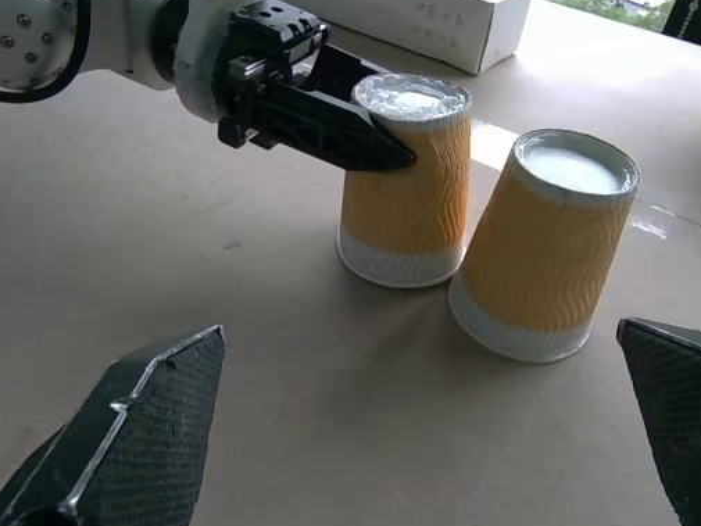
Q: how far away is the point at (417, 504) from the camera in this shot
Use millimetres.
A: roughly 190 millimetres
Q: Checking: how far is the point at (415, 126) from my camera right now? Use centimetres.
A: roughly 23.3 centimetres
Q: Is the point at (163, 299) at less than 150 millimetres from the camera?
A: no
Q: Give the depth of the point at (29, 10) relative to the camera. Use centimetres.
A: roughly 24.3 centimetres
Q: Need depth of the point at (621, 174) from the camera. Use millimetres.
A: roughly 222 millimetres
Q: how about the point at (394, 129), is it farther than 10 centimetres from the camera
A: yes
